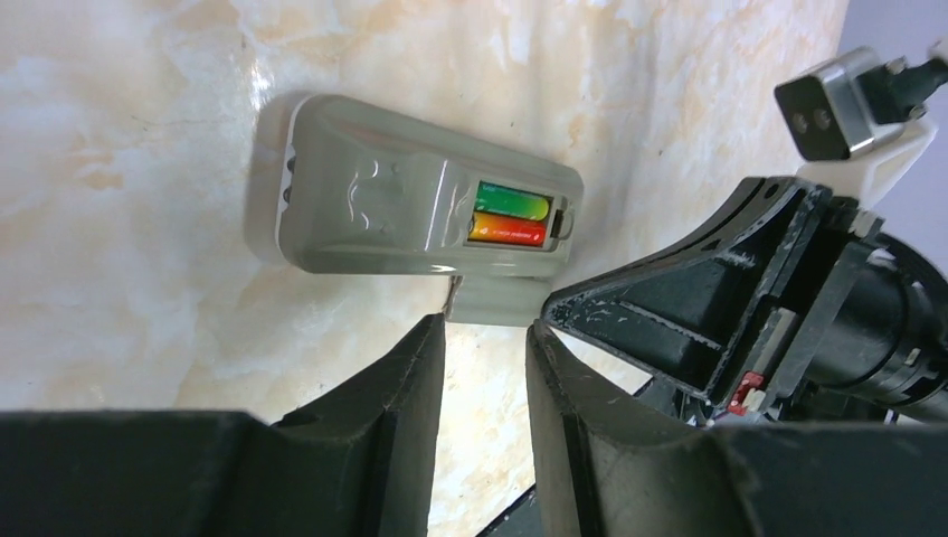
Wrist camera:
Counting only the direction the gripper points, the red-orange battery at (508, 232) is ahead of the jaw tips by forty-seven millimetres.
The remote control at (392, 201) is located forty-seven millimetres from the end effector's fingertips.
Lining my fingers up with the red-orange battery at (508, 232) takes a sideways move of ten millimetres right.
The distance from the fingertips to the green battery at (513, 201) is fifty-five millimetres.
